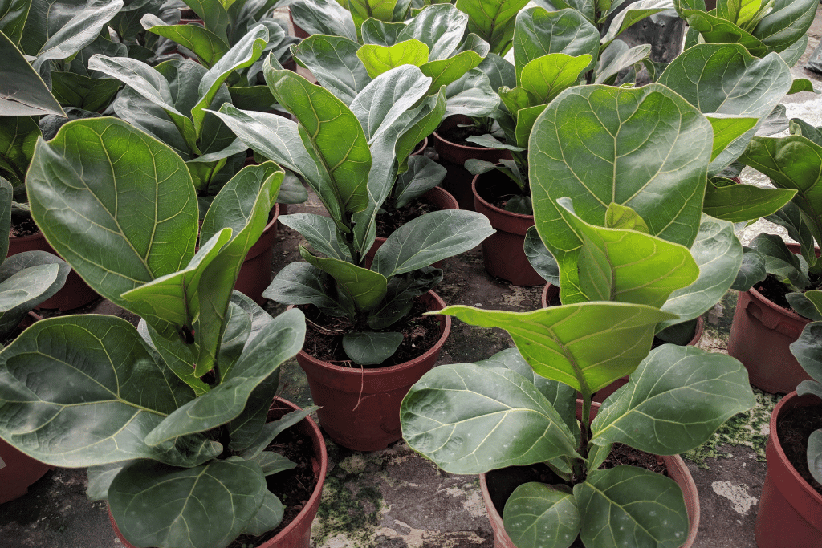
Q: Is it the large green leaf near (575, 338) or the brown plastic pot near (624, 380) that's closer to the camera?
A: large green leaf
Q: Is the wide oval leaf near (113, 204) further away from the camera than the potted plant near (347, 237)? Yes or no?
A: no
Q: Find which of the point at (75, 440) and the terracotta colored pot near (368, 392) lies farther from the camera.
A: terracotta colored pot near (368, 392)
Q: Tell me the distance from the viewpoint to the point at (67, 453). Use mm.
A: 542
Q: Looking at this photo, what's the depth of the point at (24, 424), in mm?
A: 542
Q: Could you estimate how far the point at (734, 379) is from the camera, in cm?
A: 56.9
